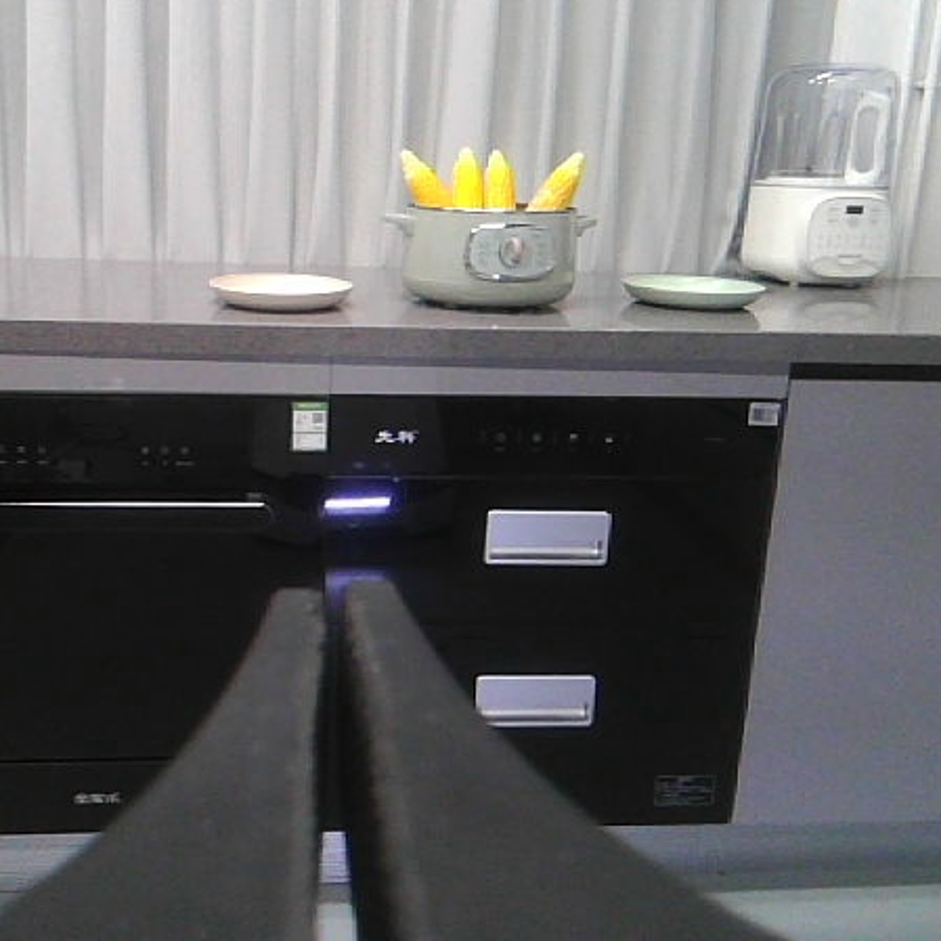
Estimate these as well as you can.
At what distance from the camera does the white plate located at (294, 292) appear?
Approximately 1.3 meters.

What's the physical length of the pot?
Approximately 0.2 meters.

